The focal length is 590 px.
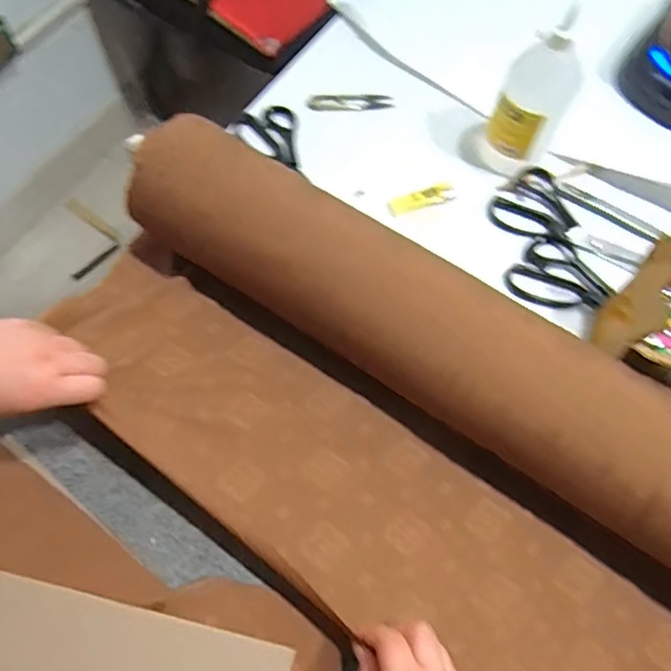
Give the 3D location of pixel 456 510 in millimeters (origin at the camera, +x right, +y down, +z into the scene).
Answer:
(109, 158, 530)

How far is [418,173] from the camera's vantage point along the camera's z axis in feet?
2.239

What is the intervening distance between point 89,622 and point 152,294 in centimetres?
29.8

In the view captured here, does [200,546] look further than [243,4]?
No

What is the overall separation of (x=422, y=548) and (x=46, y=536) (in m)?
0.326

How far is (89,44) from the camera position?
4.185 feet

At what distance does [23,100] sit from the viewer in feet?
4.172

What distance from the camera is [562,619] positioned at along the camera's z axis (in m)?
0.501

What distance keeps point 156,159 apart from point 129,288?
131 mm

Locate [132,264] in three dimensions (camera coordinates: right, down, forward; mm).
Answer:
(-212, -74, 615)

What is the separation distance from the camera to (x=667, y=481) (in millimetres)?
449

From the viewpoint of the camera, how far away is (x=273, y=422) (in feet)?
1.774

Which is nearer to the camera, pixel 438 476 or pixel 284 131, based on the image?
pixel 438 476

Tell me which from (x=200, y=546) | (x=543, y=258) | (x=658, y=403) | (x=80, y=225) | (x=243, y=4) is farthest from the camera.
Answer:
(x=80, y=225)

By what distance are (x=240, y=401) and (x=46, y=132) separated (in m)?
1.133

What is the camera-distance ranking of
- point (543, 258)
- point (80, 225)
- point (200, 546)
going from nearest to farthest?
point (200, 546), point (543, 258), point (80, 225)

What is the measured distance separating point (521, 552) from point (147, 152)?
0.497 m

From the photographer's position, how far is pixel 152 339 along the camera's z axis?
1.858ft

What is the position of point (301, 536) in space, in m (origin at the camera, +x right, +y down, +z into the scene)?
(-0.029, 0.171, 0.502)

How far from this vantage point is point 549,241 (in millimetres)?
652

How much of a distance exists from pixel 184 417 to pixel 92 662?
0.210m

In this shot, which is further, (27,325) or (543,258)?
(543,258)

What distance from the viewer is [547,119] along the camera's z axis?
0.623 meters
